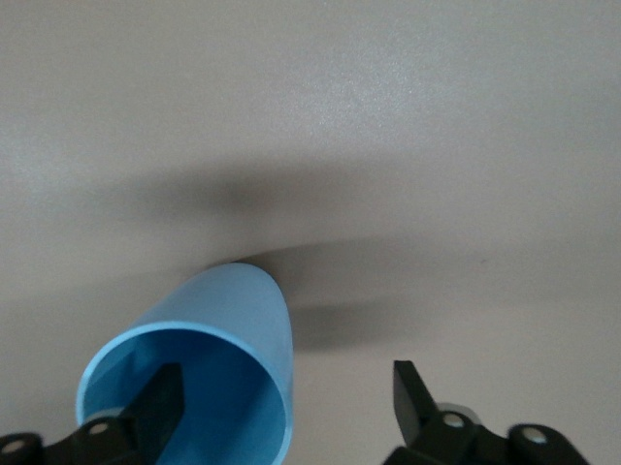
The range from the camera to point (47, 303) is 0.24m.
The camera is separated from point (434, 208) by 0.22m.
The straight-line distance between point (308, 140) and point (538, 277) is 0.16m.
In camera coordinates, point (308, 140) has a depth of 0.21m.
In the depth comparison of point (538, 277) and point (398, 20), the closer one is point (398, 20).
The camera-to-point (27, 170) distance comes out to 0.22m.
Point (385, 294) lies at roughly 0.23m from the camera.
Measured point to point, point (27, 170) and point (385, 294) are 0.22m apart.
